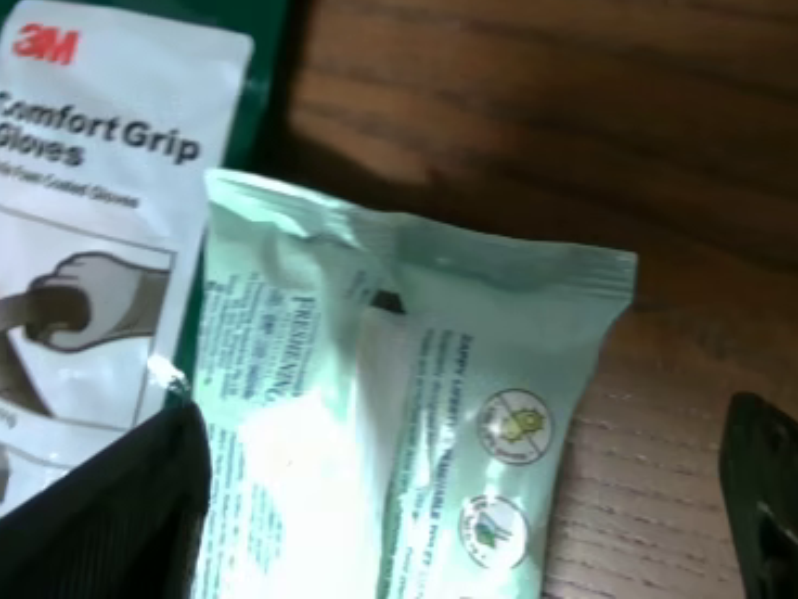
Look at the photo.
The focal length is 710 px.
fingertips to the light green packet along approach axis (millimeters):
35
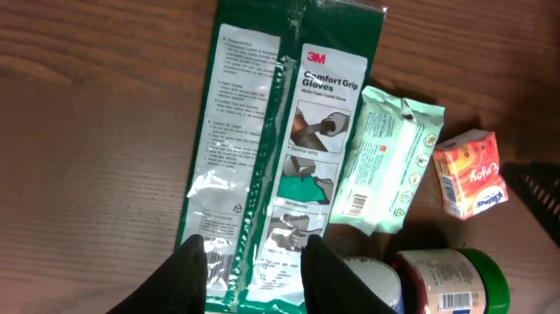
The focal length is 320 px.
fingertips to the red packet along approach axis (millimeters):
184
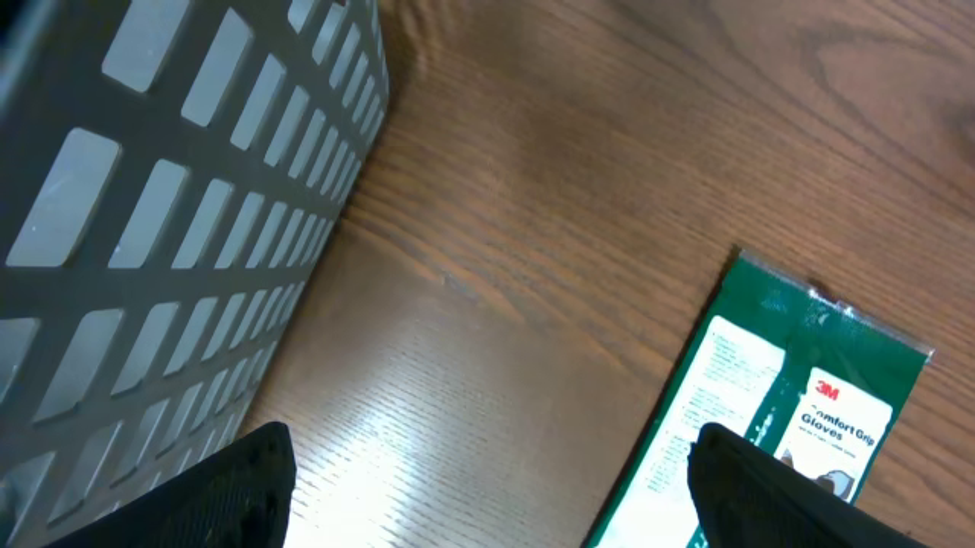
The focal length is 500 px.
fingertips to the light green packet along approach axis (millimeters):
183
